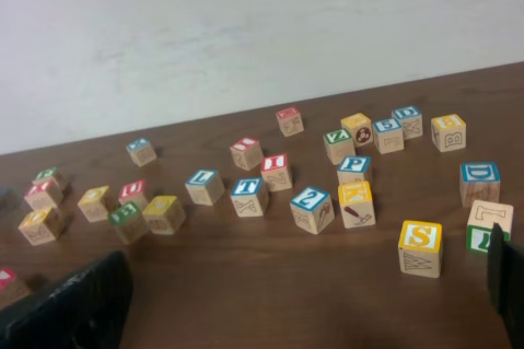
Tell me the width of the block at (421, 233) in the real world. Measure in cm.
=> approximately 3 centimetres
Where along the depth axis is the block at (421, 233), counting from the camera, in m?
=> approximately 0.27 metres
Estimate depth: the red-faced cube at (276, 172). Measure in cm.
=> approximately 40 centimetres
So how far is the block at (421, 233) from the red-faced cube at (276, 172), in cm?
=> approximately 18 centimetres
